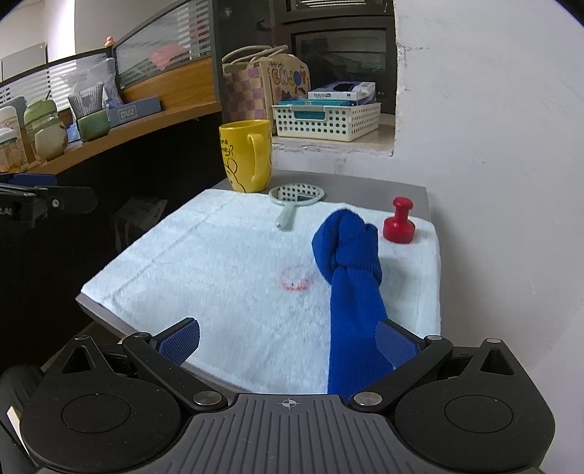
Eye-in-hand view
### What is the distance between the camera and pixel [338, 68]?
Approx. 115.9 cm.

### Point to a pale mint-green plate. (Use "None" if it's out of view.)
None

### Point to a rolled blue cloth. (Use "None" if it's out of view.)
[352, 277]

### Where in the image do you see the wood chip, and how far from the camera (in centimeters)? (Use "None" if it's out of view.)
None

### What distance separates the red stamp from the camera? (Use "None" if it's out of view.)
Approx. 31.1 cm.

